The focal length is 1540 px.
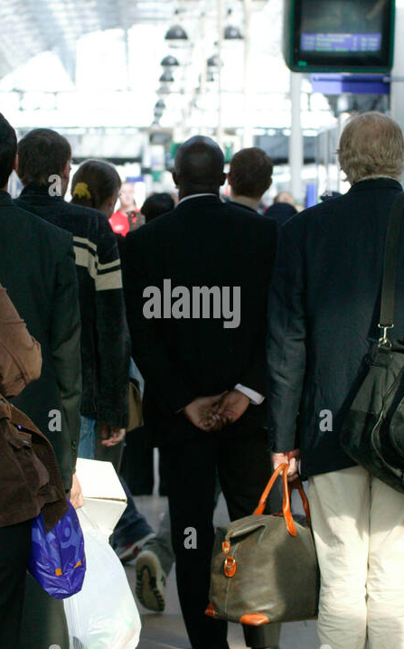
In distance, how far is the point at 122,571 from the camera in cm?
470

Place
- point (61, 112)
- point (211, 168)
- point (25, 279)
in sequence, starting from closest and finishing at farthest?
point (25, 279), point (211, 168), point (61, 112)

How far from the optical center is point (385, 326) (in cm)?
457

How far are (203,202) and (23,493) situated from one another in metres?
2.40

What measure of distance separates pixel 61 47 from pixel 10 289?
7530 cm

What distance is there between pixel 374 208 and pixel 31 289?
1077mm

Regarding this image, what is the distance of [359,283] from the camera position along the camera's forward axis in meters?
4.69

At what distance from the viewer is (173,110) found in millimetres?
68822

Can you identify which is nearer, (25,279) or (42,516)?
(42,516)

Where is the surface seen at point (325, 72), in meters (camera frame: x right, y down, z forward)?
(0.95, -1.93, 11.86)

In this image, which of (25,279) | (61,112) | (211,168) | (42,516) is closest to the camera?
(42,516)

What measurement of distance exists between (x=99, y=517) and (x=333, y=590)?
760 millimetres

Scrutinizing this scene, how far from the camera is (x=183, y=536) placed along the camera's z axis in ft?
18.2

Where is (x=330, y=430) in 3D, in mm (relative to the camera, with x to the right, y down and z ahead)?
(390, 322, 4678)

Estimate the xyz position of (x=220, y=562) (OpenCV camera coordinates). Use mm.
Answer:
(59, 739, 4772)

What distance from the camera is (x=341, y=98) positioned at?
76.0 ft

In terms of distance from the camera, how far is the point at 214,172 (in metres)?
5.70

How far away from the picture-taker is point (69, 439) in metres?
4.66

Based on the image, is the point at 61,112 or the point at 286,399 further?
the point at 61,112

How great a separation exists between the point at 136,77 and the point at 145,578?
232 ft

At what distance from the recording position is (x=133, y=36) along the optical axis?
75.7 m

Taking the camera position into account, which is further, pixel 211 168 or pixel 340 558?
pixel 211 168

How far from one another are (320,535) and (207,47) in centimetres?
5444
